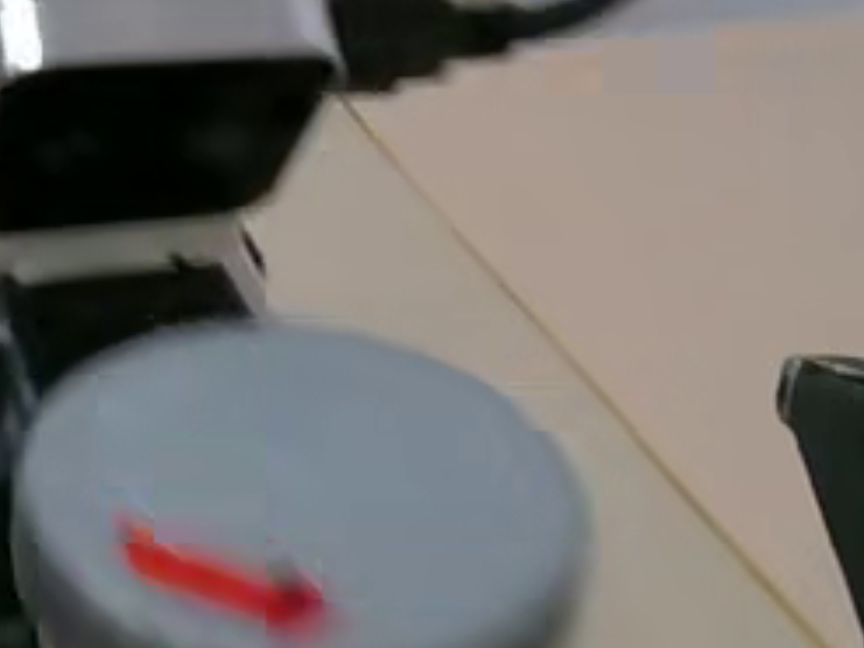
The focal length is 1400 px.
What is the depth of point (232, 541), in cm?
10.6
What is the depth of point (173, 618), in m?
0.100
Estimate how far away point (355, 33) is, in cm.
17.4
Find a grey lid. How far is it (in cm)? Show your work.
Position in the image: (271, 457)
Endpoints: (14, 496), (581, 562)
Span in the image = sqrt((581 - 14)^2 + (562 - 496)^2) = 571 px
Real span ≈ 4.5 cm
Depth = focal length * real span / span in the image = 1400 * 4.5 / 571 = 11.0 cm
